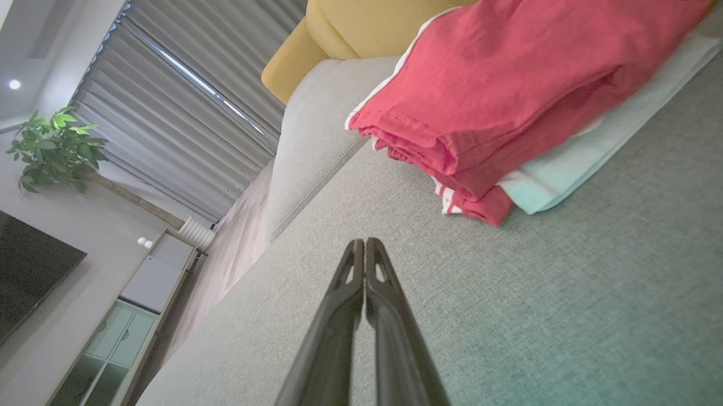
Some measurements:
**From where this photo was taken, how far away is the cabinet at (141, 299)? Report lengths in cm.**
Around 209.8 cm.

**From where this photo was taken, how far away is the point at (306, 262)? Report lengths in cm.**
Around 28.9 cm.

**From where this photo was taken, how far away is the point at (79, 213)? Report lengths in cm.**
Around 251.4 cm.

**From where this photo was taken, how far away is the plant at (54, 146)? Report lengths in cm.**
Around 235.2 cm.

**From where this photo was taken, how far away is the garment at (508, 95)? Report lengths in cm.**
Around 13.9 cm.

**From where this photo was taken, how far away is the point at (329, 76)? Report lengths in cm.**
Around 124.2 cm.

